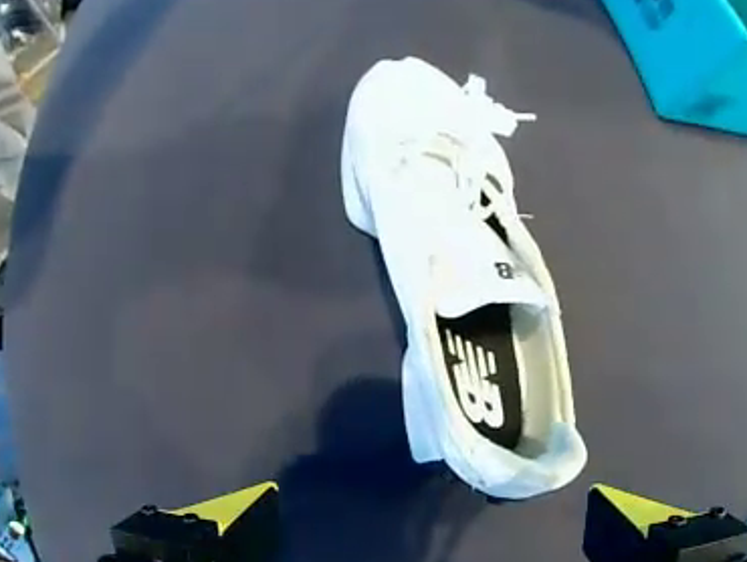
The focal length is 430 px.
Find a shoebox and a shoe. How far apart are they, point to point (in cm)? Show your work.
Shoebox: pixel (733, 51), depth ≈ 21.8 cm
Shoe: pixel (422, 162), depth ≈ 21.7 cm
Difference in the image plane ≈ 27.9 cm
Depth difference = 21.8 - 21.7 = 0.1 cm
Total distance = √(difference in the image plane² + depth difference²) = √(27.9² + 0.1²) = 27.9 cm
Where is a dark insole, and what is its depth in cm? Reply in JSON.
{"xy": [477, 340], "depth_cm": 25.3}
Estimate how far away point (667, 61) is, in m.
0.295
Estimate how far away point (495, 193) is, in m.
0.215
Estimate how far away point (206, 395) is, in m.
0.262
